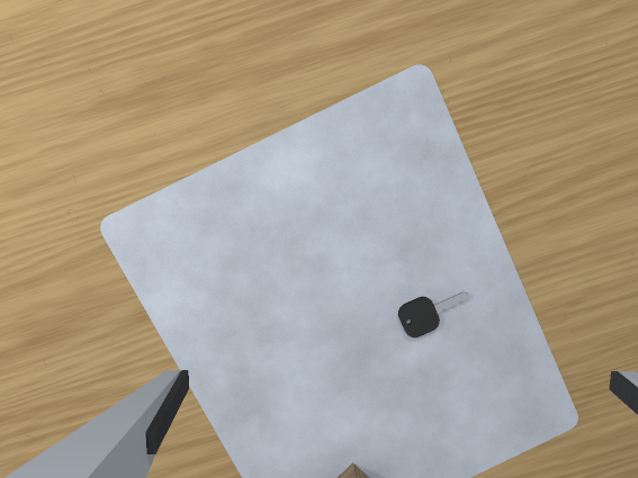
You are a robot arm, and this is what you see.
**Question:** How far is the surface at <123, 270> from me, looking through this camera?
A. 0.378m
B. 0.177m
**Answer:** A

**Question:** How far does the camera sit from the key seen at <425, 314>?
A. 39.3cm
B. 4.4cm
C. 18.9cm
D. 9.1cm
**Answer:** A

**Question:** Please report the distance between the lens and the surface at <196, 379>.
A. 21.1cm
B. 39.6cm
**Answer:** B

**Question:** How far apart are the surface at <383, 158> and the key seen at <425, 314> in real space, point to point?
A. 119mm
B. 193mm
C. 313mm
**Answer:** A

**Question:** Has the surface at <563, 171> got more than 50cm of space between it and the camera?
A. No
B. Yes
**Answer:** A

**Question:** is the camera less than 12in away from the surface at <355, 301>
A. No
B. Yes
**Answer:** A

